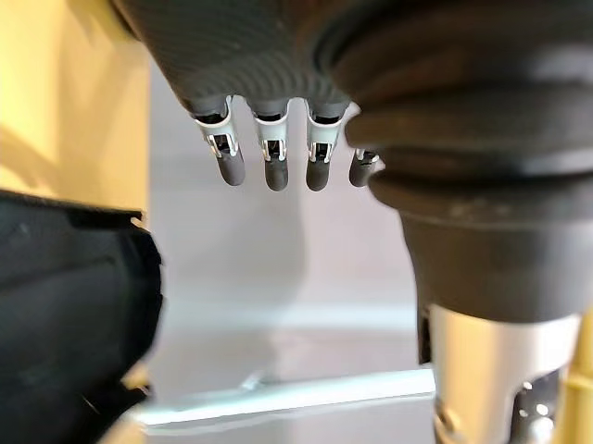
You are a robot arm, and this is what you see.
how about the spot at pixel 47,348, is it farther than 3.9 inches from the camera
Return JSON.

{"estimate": true}

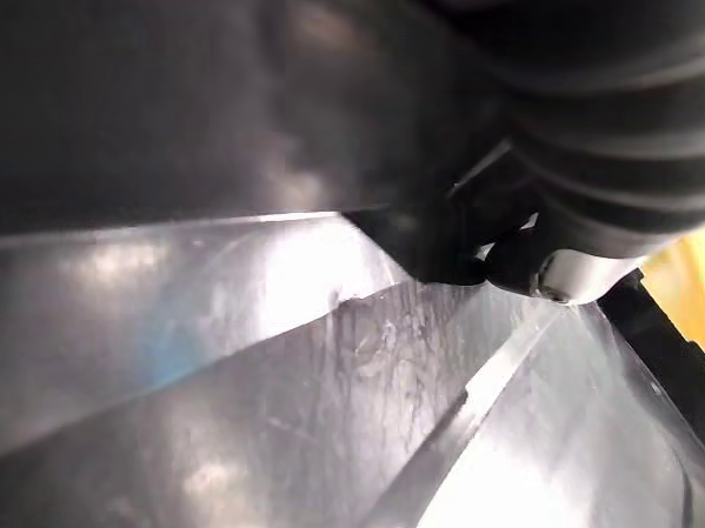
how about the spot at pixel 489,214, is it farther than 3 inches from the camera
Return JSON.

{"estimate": true}

